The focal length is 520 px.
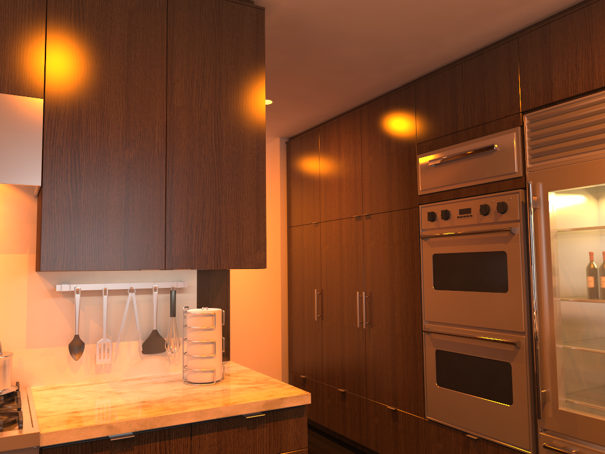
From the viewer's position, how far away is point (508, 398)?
8.75 feet

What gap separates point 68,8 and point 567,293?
242cm

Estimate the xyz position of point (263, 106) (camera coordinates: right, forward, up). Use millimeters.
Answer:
(-175, 2333, 535)

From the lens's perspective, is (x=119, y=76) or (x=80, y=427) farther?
(x=119, y=76)

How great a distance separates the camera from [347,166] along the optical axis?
402cm

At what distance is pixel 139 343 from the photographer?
225 cm

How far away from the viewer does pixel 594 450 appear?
2261 millimetres

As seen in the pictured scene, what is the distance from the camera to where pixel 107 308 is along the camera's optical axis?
2239 millimetres

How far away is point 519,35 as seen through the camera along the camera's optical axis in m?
2.68

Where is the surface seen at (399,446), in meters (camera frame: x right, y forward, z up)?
(0.63, 3.40, -1.42)

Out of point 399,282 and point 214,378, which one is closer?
point 214,378

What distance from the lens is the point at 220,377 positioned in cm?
213

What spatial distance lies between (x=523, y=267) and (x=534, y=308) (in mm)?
230

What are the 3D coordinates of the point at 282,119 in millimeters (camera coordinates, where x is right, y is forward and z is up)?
(-163, 4317, 884)

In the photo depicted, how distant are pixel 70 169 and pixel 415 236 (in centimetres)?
212

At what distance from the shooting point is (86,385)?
2108 mm

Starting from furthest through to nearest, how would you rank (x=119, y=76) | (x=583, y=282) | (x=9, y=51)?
(x=583, y=282)
(x=119, y=76)
(x=9, y=51)

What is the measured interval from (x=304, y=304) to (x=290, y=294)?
0.85 feet

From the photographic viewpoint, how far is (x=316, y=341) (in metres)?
4.33

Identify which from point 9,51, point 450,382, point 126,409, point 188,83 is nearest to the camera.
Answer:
point 126,409

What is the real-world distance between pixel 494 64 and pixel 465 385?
69.4 inches

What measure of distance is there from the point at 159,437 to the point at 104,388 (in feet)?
1.62

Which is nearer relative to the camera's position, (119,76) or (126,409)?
(126,409)
